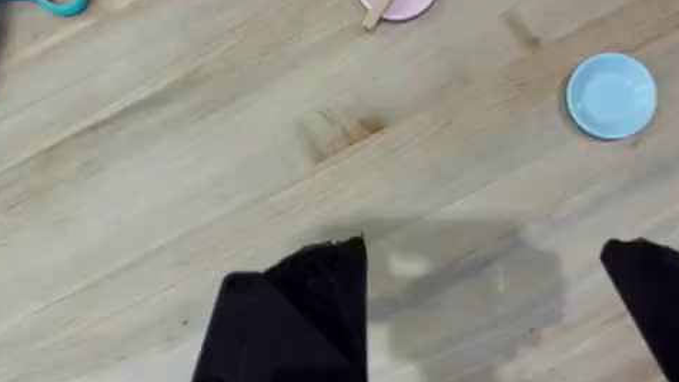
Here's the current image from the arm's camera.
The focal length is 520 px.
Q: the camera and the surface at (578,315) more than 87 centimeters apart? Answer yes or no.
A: No
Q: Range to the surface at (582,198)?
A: 46.2 centimeters
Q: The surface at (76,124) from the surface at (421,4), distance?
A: 35.0 centimeters
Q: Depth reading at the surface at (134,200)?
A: 50.5 centimeters
